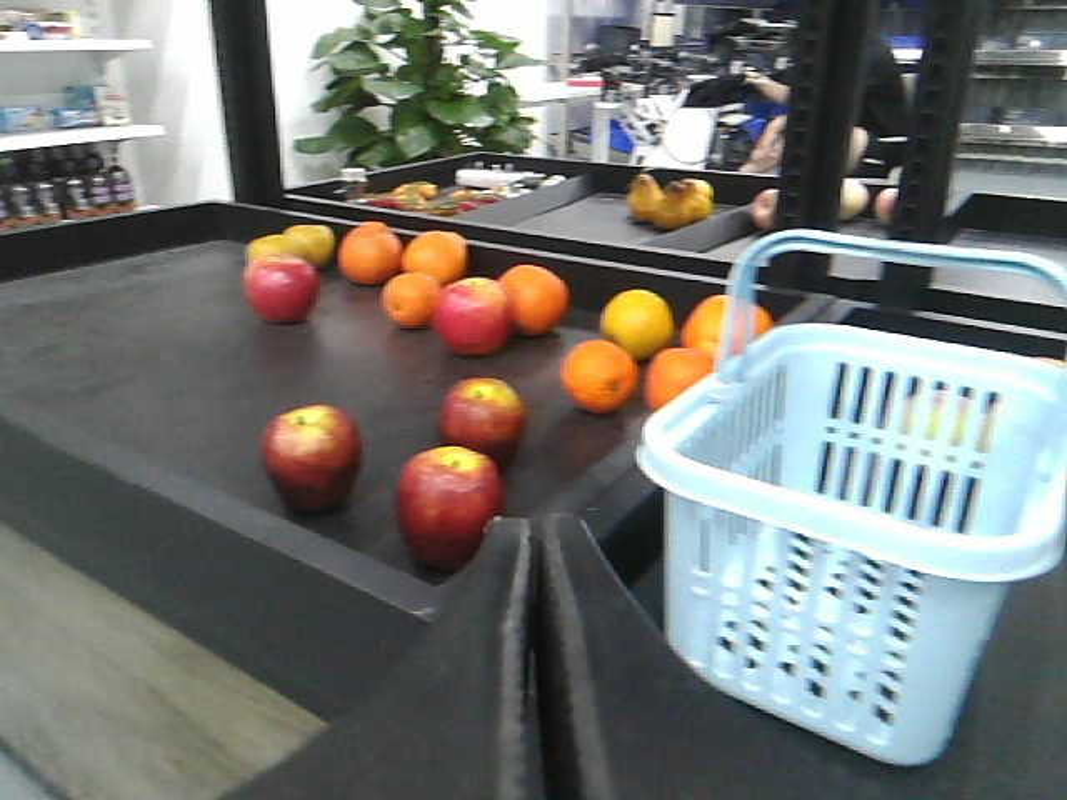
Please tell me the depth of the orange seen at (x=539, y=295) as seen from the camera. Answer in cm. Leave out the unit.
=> 102.6
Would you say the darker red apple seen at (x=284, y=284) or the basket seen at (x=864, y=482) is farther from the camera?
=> darker red apple
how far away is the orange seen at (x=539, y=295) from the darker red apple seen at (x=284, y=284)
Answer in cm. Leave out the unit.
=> 33.6
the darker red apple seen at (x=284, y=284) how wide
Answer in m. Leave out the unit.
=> 0.094
